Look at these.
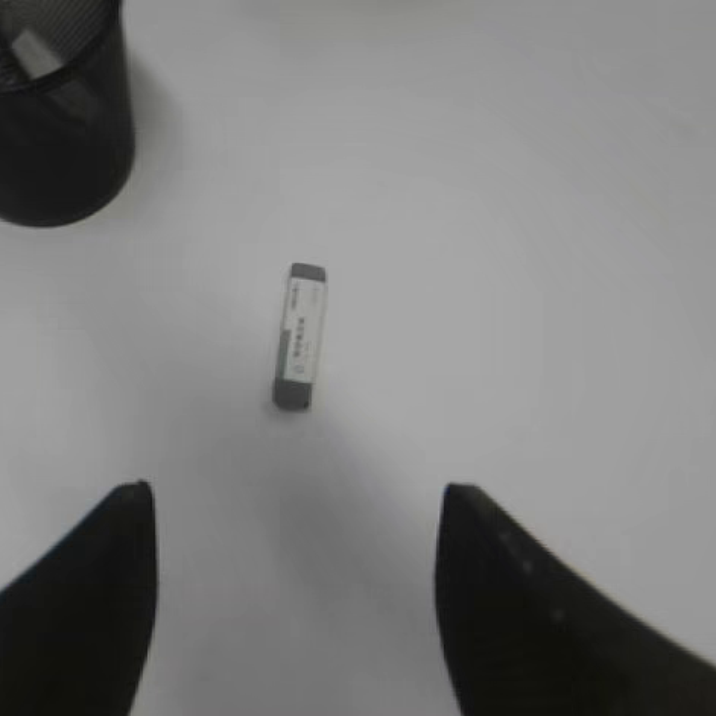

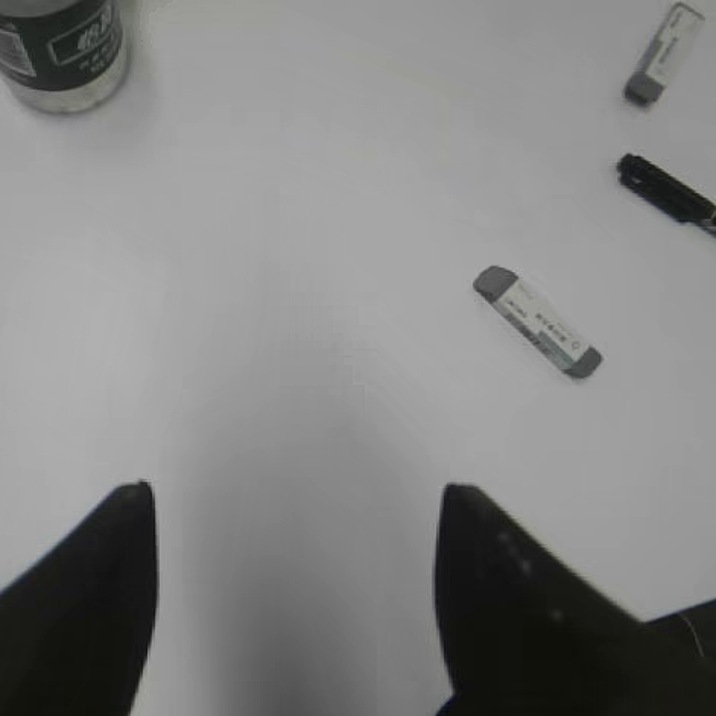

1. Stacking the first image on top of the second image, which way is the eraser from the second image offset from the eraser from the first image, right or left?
Right.
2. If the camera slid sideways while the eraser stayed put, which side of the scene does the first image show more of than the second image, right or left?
Right.
